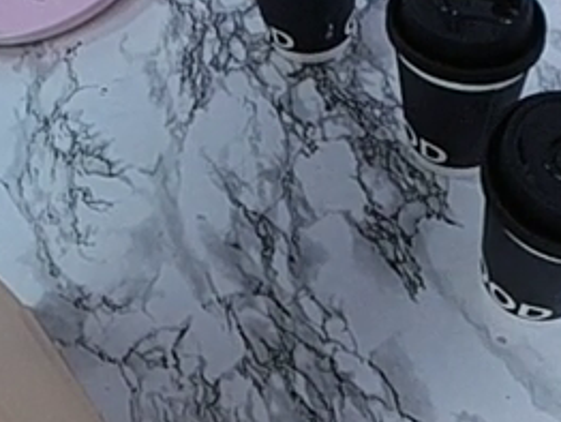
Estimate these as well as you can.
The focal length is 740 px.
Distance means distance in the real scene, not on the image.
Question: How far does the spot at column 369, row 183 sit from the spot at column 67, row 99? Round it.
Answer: Around 24 centimeters

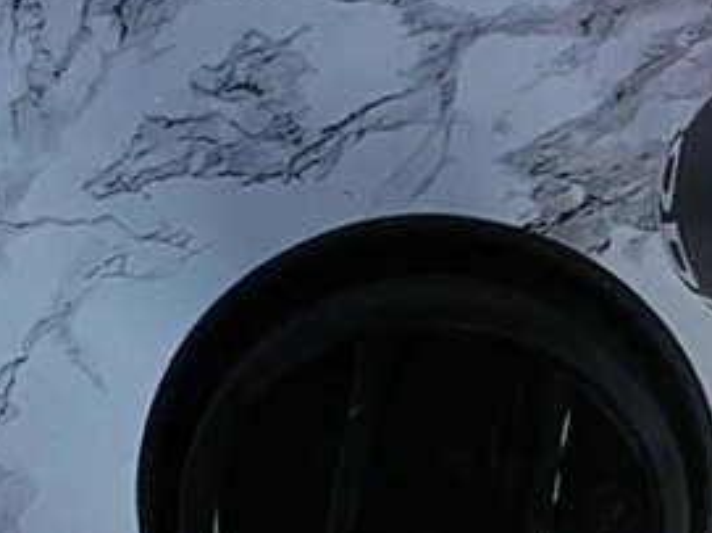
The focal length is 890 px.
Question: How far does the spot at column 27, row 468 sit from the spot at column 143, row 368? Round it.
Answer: Around 5 centimeters

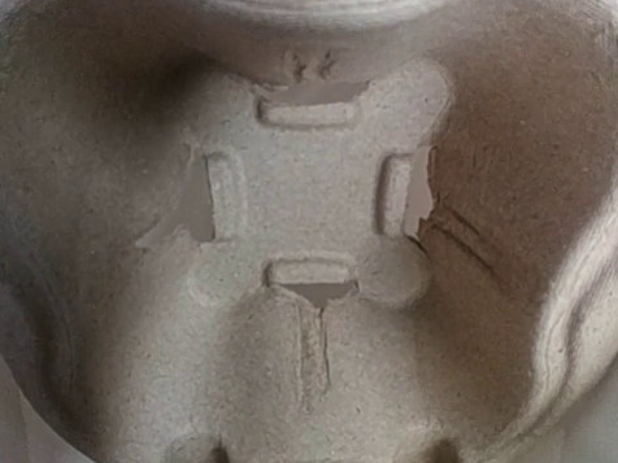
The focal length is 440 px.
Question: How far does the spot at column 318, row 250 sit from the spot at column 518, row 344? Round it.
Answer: Around 5 centimeters

